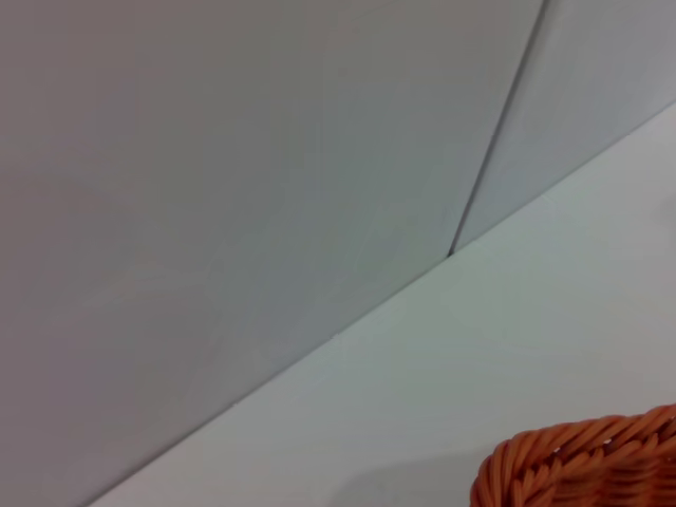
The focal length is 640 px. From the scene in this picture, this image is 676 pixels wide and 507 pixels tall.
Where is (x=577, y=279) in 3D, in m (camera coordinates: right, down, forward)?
(0.141, 0.013, 0.371)

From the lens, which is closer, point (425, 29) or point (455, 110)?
point (425, 29)

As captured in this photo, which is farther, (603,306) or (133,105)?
(603,306)

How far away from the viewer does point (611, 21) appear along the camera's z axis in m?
0.309

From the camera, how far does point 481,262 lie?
0.371 m

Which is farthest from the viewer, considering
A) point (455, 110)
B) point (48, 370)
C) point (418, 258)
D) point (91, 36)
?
point (418, 258)

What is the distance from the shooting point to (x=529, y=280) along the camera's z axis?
1.200ft

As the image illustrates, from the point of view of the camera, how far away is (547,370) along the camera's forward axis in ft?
1.060

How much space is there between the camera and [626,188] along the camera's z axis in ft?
1.431

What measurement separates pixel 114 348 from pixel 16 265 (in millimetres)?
54

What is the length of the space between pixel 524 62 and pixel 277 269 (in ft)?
0.451

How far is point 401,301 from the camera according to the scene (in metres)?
0.343

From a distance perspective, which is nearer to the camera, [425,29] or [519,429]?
[425,29]

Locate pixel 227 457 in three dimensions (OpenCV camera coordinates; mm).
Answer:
(-43, 85, 272)

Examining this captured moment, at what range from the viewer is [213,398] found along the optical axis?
0.891 ft

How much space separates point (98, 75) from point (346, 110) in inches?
3.45

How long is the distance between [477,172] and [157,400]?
183 mm

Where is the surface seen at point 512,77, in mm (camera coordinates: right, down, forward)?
(77, -76, 274)

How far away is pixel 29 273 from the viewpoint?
156 mm

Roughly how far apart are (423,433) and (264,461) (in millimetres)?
72

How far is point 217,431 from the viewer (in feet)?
0.916

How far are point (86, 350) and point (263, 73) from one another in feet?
0.313

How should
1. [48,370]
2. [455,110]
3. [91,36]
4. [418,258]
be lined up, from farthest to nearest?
[418,258] > [455,110] > [48,370] > [91,36]
